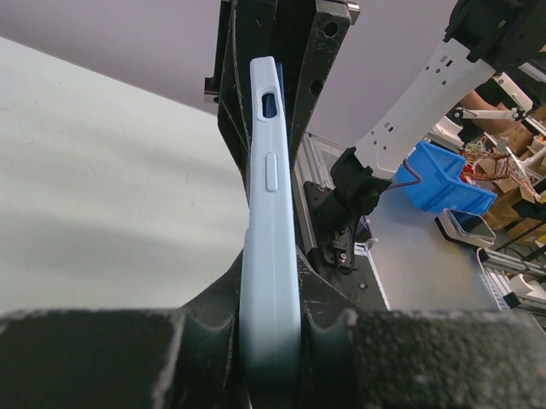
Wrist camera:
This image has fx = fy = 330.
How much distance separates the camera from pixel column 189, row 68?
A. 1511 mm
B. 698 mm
B
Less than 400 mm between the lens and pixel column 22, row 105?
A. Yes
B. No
B
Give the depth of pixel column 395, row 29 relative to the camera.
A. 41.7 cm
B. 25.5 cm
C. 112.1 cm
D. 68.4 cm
D
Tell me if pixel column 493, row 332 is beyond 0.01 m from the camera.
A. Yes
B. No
A
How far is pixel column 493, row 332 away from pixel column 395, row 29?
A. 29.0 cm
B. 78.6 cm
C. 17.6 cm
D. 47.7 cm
B
